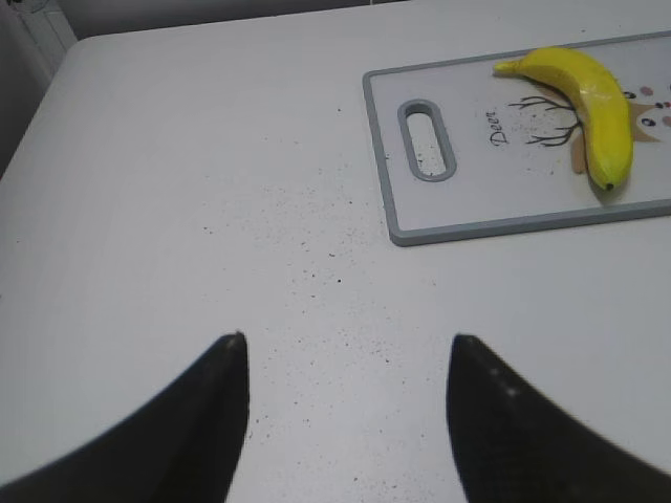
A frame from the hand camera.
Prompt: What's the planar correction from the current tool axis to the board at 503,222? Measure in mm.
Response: Right 125 millimetres and down 59 millimetres

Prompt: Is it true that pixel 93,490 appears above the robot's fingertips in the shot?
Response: No

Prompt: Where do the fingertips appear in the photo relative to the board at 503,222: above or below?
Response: Below

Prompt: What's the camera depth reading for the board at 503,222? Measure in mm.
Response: 403 millimetres

